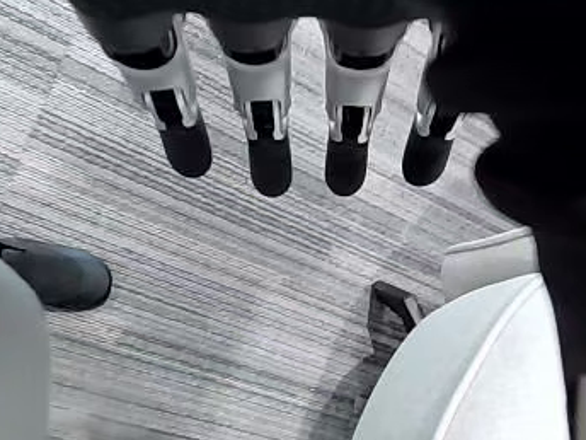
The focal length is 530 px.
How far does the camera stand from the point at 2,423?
17.8cm

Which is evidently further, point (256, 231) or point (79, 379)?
point (256, 231)

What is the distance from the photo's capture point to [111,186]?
22.14 inches

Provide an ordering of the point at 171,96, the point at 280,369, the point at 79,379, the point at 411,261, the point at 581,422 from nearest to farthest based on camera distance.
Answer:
the point at 581,422 → the point at 171,96 → the point at 79,379 → the point at 280,369 → the point at 411,261

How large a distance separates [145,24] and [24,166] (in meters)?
0.498

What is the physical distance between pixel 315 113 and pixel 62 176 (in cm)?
29.1

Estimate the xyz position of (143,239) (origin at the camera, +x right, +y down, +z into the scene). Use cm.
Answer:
(-15.6, 2.2, 56.5)

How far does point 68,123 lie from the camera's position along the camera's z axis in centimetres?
55.8

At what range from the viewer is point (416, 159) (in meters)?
0.178

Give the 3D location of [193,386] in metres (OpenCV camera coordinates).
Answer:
(-0.107, 0.179, 0.560)

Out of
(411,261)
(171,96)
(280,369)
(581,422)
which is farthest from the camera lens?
(411,261)

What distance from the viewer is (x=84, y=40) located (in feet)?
1.890

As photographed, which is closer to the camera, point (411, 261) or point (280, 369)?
point (280, 369)

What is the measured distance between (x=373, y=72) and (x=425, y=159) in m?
0.041

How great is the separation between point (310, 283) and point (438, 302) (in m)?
0.180

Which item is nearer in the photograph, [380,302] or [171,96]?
[171,96]

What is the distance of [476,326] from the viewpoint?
363mm

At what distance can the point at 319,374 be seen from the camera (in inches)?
23.98

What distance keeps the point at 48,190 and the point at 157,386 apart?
0.739ft

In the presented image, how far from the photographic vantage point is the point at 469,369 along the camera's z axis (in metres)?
0.328

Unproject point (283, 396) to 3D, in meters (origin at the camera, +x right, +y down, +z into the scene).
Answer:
(-0.011, 0.202, 0.591)

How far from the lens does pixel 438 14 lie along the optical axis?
6.4cm

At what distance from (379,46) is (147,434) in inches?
20.27
